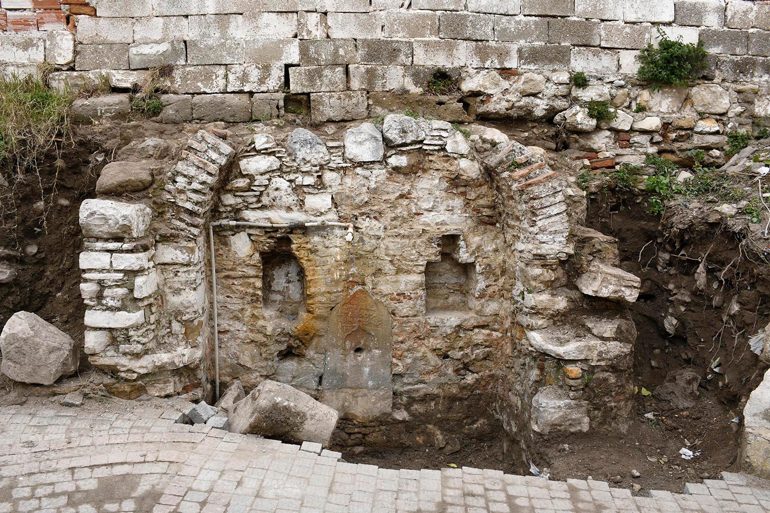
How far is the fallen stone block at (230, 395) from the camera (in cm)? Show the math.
Edge pixels: (239, 380), (215, 406)
Real span ≈ 33.4 cm
Apparent span = √((239 − 215)² + (406 − 380)²) = 35 px
Focal length ≈ 540 px
Distance = focal length × real span ÷ apparent span = 540 × 33.4 ÷ 35 = 515.3 cm
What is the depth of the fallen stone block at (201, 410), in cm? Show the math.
Edge pixels: (191, 422), (210, 405)
Real span ≈ 21.3 cm
Apparent span = √((210 − 191)² + (422 − 405)²) = 25 px
Distance = focal length × real span ÷ apparent span = 540 × 21.3 ÷ 25 = 460.1 cm
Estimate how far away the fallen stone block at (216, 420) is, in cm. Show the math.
Edge pixels: (206, 421), (227, 421)
Real span ≈ 17.7 cm
Apparent span = 227 − 206 = 21 px
Distance = focal length × real span ÷ apparent span = 540 × 17.7 ÷ 21 = 455.1 cm
